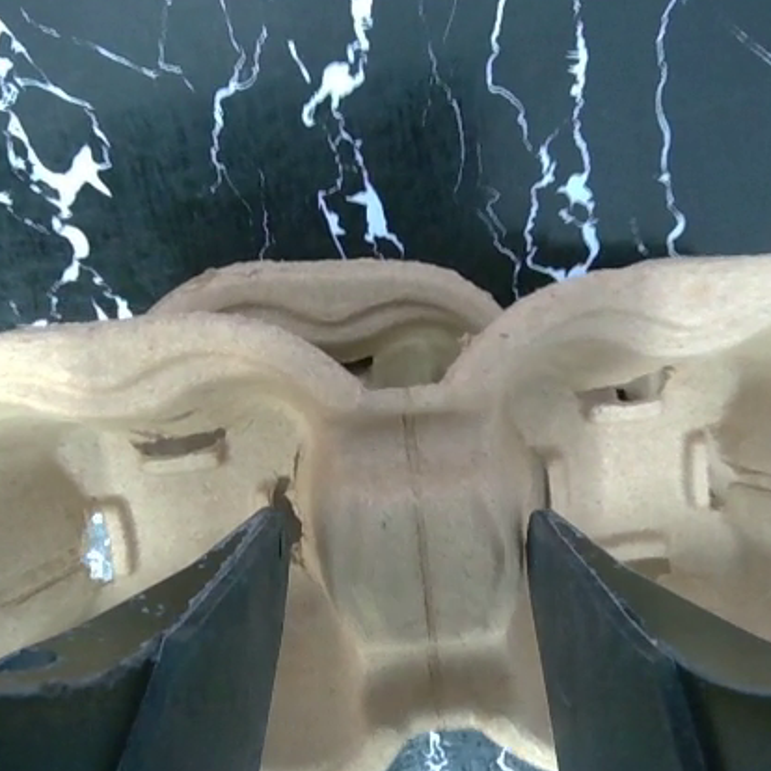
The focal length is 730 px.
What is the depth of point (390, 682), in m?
0.150
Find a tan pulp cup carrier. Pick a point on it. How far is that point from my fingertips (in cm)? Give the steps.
Where the fingertips would meet: pixel (406, 522), depth ≈ 14.9 cm
Tan pulp cup carrier: pixel (732, 418), depth ≈ 17.2 cm
Ahead = object depth − fingertip depth = 17.2 − 14.9 = 2.3 cm
Right of the fingertips ≈ 7.7 cm
Down from the fingertips ≈ -2.1 cm
Total distance = √(ahead² + right² + down²) = √(2.3² + 7.7² + (-2.1)²) = 8.3 cm
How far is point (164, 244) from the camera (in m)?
0.225
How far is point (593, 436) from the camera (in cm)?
17.3
